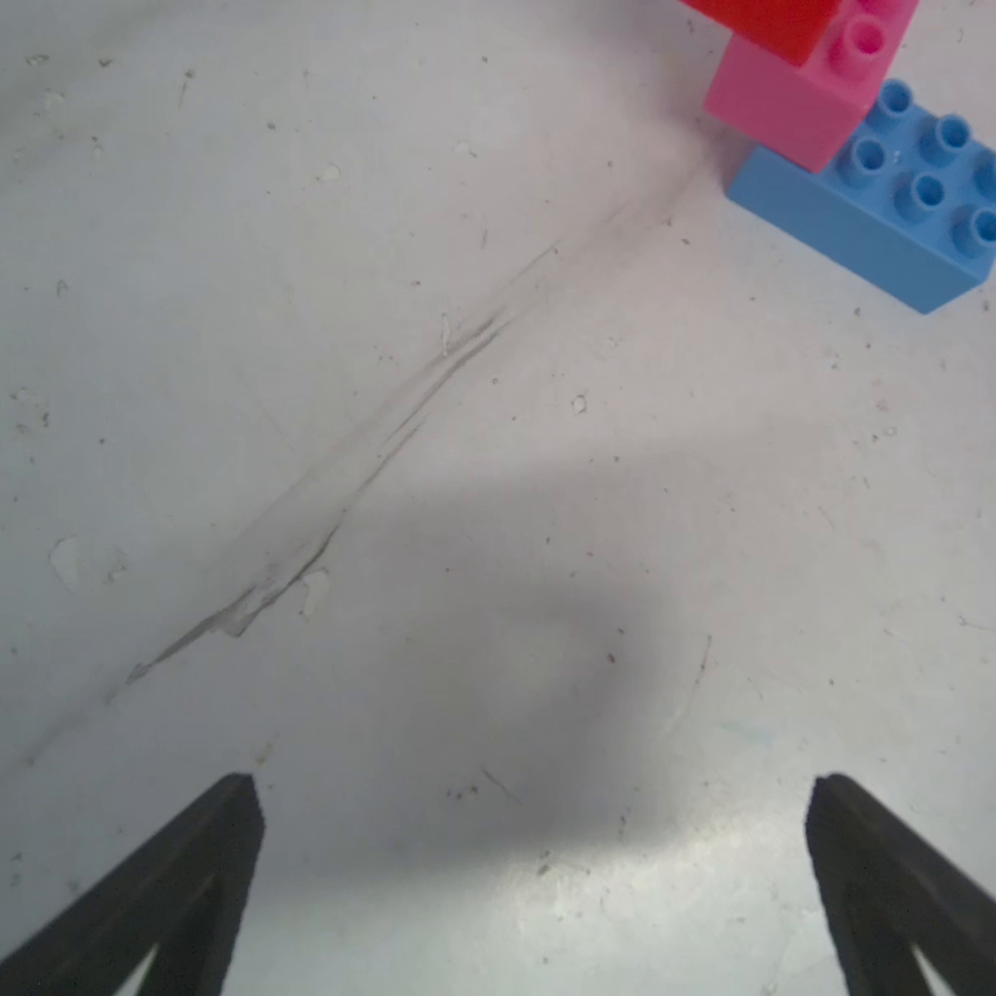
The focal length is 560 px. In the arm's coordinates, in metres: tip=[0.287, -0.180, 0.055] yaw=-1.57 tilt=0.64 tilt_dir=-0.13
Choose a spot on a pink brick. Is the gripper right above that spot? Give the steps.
Pink brick: at (783, 112)
Going straight down, the gripper lands at: (528, 749)
Offset right in the image ≈ 0.054 m
Offset up in the image ≈ 0.131 m
Image right, in the arm's axes = (cos(yaw), sin(yaw)) = (cos(-1.57), sin(-1.57)) = (0.001, -1.000)
Image up, in the arm's axes = (-sin(yaw), cos(yaw)) = (1.000, 0.001)
Move = offset right × image right + offset up × image up = 0.054 × (0.001, -1.000) + 0.131 × (1.000, 0.001) = (0.131, -0.054) m
Target = tip + move = (0.287, -0.180) + (0.131, -0.054) = (0.418, -0.234) m
Length of the move = √(0.131² + (-0.054)²) = 0.142 m
Lined up (within 0.02 m)? 0.142 ≥ 0.02, so no
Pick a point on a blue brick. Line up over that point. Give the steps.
Blue brick: at (880, 217)
Going straight down, the gripper lands at: (528, 749)
Offset right in the image ≈ 0.082 m
Offset up in the image ≈ 0.116 m
Image right, in the arm's axes = (cos(yaw), sin(yaw)) = (cos(-1.57), sin(-1.57)) = (0.001, -1.000)
Image up, in the arm's axes = (-sin(yaw), cos(yaw)) = (1.000, 0.001)
Move = offset right × image right + offset up × image up = 0.082 × (0.001, -1.000) + 0.116 × (1.000, 0.001) = (0.116, -0.082) m
Target = tip + move = (0.287, -0.180) + (0.116, -0.082) = (0.403, -0.262) m
Length of the move = √(0.116² + (-0.082)²) = 0.142 m
Lined up before moving (within 0.02 m)? 0.142 ≥ 0.02, so no
